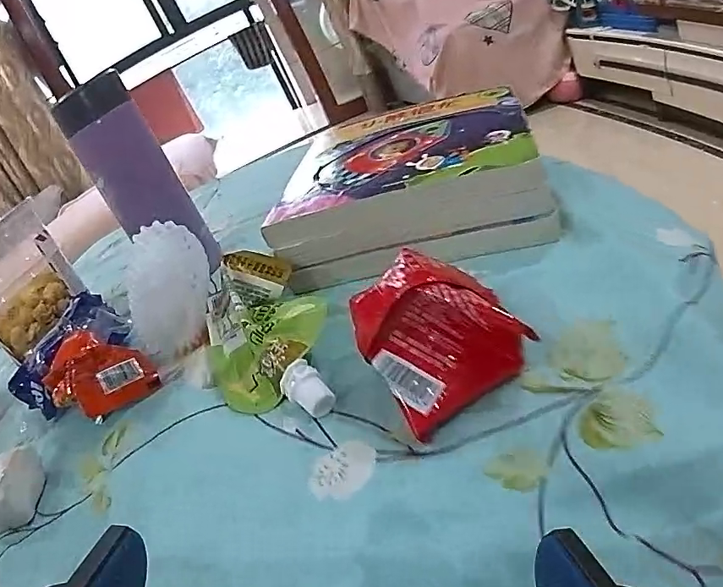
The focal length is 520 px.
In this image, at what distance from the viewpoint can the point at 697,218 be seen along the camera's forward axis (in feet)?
3.466

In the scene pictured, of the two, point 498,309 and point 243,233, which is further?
point 243,233

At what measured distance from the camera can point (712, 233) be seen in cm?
99.7

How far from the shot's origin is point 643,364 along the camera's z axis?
181mm

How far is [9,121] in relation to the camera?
2.097m

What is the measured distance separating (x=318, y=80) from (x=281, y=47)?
70.2cm

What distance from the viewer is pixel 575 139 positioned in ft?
5.299

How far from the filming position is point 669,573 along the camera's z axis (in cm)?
11.3

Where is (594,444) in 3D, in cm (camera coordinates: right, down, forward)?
(8.1, 4.9, 16.1)

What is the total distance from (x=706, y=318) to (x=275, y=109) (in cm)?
388.6

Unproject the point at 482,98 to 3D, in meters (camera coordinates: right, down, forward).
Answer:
(0.094, -0.156, 0.383)

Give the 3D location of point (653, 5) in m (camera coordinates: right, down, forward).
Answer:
(0.924, -0.970, 1.296)

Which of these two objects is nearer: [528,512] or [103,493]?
[528,512]

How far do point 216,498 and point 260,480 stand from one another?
0.073 feet

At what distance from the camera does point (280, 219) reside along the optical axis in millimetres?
318

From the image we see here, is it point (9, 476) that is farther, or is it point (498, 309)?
point (9, 476)

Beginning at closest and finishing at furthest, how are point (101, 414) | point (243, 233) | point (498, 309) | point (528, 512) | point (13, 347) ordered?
point (528, 512), point (498, 309), point (101, 414), point (13, 347), point (243, 233)

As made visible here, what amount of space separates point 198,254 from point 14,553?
0.216m

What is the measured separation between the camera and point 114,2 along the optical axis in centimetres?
305.4

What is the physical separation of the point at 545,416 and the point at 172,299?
0.742ft

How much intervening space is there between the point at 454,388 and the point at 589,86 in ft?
6.641

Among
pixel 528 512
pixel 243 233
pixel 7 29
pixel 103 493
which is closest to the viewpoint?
pixel 528 512

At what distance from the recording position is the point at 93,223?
5.716ft
